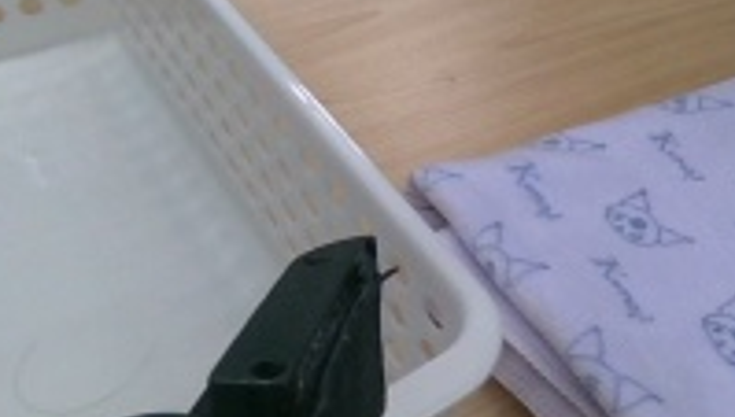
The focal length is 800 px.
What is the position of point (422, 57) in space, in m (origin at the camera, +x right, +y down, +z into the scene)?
(0.026, -0.068, 0.369)

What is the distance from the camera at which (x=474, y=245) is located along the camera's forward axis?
244 mm

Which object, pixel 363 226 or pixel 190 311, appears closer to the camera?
pixel 363 226

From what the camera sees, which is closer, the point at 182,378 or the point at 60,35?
the point at 182,378

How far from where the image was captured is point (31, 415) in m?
0.24

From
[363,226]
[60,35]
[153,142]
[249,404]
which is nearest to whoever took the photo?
[249,404]

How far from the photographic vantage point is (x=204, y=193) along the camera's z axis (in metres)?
0.30

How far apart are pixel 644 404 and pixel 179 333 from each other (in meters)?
0.14

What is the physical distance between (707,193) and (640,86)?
9.6 centimetres

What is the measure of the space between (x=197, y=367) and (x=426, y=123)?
14.0 centimetres

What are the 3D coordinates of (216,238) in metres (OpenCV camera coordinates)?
(-0.051, 0.011, 0.289)

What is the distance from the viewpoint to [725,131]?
29.0 cm

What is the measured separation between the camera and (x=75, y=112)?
34.0cm

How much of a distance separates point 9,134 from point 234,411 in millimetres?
290

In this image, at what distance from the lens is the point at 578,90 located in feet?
1.15

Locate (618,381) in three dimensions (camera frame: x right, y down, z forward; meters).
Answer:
(0.064, 0.044, 0.196)

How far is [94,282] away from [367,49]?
162 mm

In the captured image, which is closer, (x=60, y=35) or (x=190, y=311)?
(x=190, y=311)

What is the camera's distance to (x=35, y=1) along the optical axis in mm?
357

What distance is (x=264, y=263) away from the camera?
27.9 cm

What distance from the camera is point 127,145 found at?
32.5 centimetres

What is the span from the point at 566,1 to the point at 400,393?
0.30m

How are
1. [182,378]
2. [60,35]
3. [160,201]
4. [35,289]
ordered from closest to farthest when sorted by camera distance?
[182,378], [35,289], [160,201], [60,35]
